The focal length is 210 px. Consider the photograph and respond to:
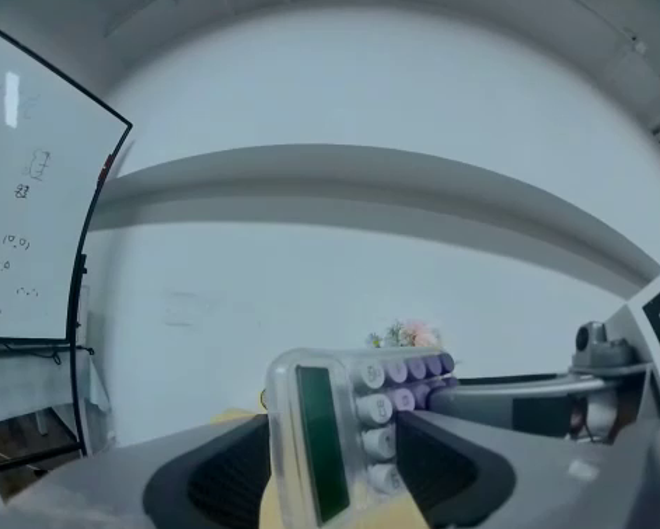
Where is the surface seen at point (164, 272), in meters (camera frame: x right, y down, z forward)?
(-0.594, 0.008, 0.646)

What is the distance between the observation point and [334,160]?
1.833ft

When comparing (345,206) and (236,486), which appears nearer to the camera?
(236,486)

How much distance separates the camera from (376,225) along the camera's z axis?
60.3 centimetres

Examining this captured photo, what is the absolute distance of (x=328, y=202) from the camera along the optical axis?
0.637 m

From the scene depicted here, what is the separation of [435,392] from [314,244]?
52.7 cm

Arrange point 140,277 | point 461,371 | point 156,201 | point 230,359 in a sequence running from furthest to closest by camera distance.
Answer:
point 156,201, point 140,277, point 230,359, point 461,371

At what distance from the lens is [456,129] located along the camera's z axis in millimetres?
487

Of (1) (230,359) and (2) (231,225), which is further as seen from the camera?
(2) (231,225)

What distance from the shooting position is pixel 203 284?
0.614 meters

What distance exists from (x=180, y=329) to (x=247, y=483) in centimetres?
70.2

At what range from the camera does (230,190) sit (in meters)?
0.694

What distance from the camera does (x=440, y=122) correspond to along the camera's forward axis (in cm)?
49.7

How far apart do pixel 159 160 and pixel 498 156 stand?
1.012 meters

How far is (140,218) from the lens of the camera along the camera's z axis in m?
0.734

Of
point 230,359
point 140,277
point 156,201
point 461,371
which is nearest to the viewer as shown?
point 461,371

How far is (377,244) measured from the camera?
58.7 cm

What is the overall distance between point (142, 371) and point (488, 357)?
1.164 meters

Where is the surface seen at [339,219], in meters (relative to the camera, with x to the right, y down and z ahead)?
(0.029, -0.131, 0.619)

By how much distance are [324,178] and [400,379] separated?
629mm

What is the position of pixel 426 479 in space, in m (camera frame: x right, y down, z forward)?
(0.046, 0.095, 0.060)

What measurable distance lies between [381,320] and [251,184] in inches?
23.59

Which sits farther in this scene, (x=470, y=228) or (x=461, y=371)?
(x=470, y=228)
